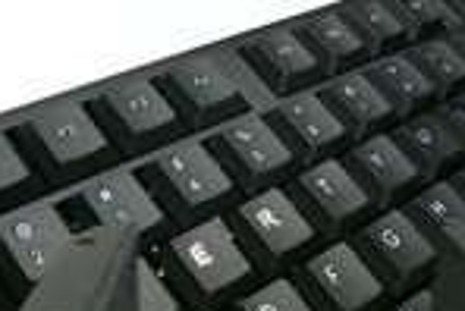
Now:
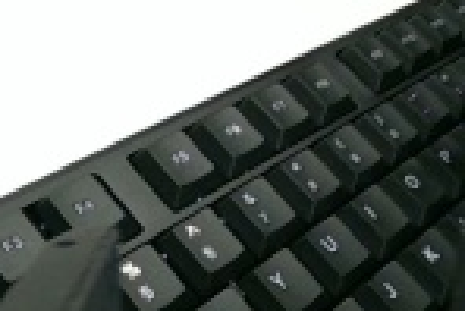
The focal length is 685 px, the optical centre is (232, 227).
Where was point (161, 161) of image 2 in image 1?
[269, 52]
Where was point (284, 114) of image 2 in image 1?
[381, 26]
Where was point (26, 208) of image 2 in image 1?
[151, 79]
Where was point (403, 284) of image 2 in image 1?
out of view
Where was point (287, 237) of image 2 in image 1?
[383, 128]
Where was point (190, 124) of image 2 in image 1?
[295, 27]
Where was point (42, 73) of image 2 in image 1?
out of view
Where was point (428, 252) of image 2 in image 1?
out of view
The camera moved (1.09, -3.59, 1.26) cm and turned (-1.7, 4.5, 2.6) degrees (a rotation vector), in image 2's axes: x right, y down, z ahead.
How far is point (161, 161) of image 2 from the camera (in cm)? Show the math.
Match in image 1: (269, 52)
Lens distortion: small
Without the rotation = (269, 52) rotated by (1.7, -4.5, -2.6) degrees = (207, 30)
Disparity in y = 30 - 161 = -131 px
Pixels from centre = 30 - 227 = -197 px
Depth = (focal length · move down - pixels from centre · move ahead) / disparity = (685 · (-3.59) - (-197) · 1.26) / (-131) = (-2459.15 - (-248.22)) / (-131) = -2210.93 / (-131) = 16.9 cm
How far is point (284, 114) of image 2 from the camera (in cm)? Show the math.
Match in image 1: (381, 26)
Lens distortion: small
Without the rotation = (381, 26) rotated by (1.7, -4.5, -2.6) degrees = (317, 1)
Disparity in y = 1 - 114 = -113 px
Pixels from centre = 1 - 227 = -226 px
Depth = (focal length · move down - pixels from centre · move ahead) / disparity = (685 · (-3.59) - (-226) · 1.26) / (-113) = (-2459.15 - (-284.76)) / (-113) = -2174.39 / (-113) = 19.2 cm
